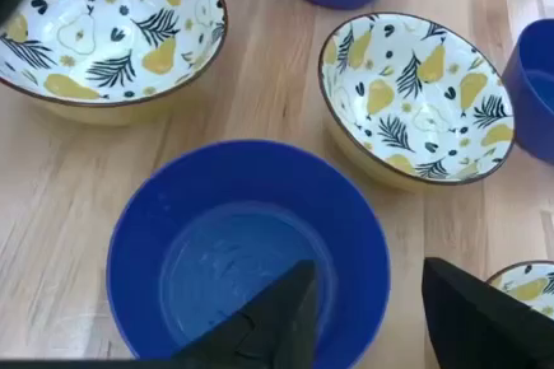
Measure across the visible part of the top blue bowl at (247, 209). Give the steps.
Physical size ≈ 12.0 cm
Edge pixels: (114, 230), (388, 288)
Apparent size = sqrt((388 - 114)^2 + (288 - 230)^2) = 280 px
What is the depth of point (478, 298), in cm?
8.0
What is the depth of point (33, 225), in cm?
20.1
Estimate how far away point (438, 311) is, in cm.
9.3
